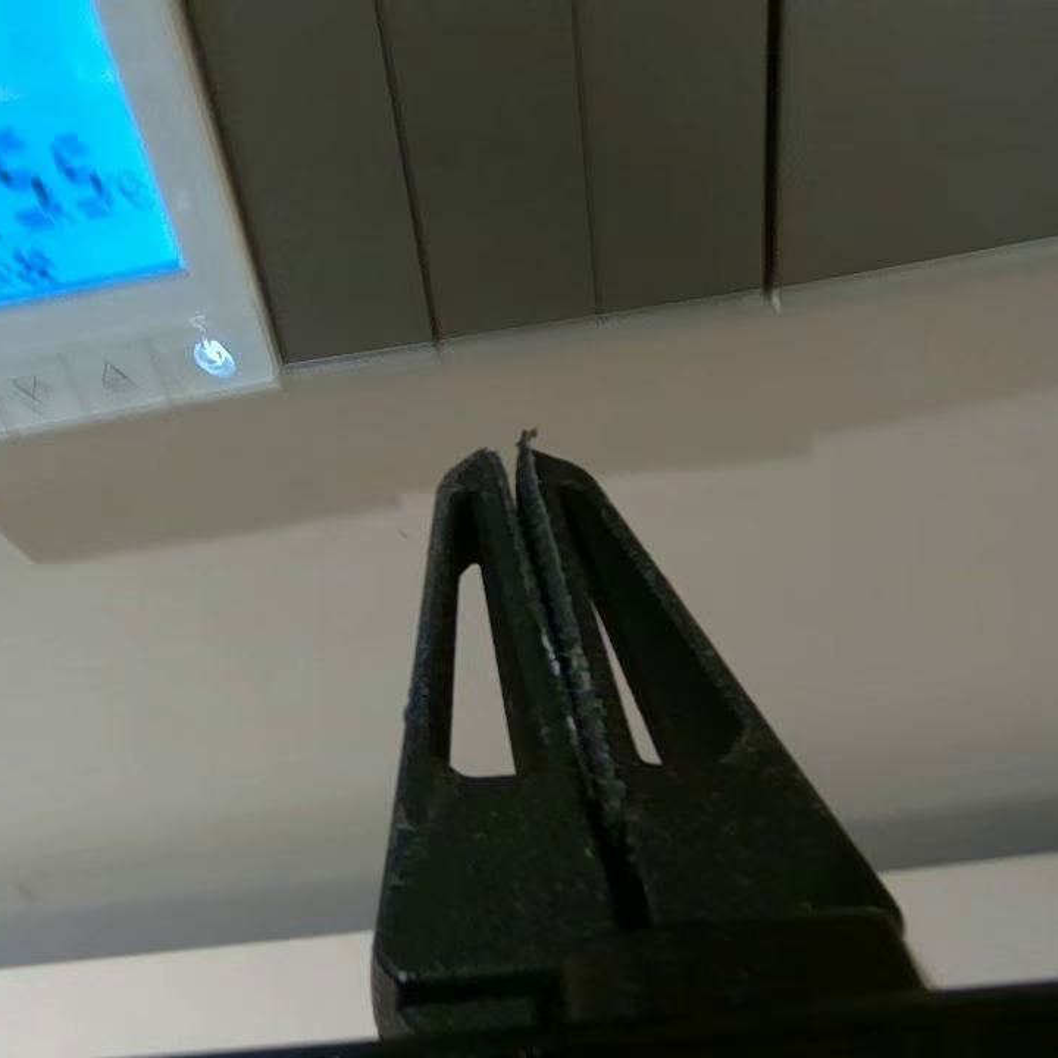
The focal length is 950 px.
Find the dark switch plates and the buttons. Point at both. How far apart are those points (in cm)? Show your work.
Dark switch plates: at (503, 147), depth ≈ 14.2 cm
Buttons: at (33, 393), depth ≈ 16.4 cm
Difference in the image plane ≈ 8.6 cm
Depth difference = 16.4 − 14.2 = 2.2 cm
Distance = √(difference in the image plane² + depth difference²) = √(8.6² + 2.2²) = 8.9 cm
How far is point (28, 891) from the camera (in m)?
0.287
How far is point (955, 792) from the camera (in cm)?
26.7
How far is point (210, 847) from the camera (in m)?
0.276
